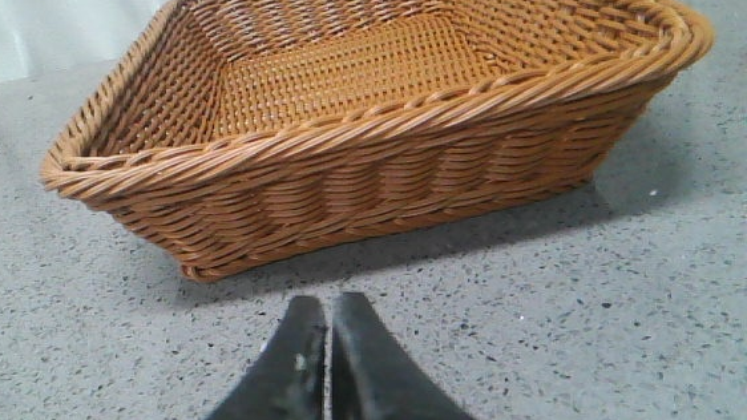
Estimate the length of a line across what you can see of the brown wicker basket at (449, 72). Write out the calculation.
Actual size ~ 23.7 cm
Edges: (42, 173), (694, 12)
Apparent size = sqrt((694 - 42)**2 + (173 - 12)**2) = 672 px
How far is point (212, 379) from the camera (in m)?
0.222
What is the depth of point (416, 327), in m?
0.222
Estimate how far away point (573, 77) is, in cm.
21.0
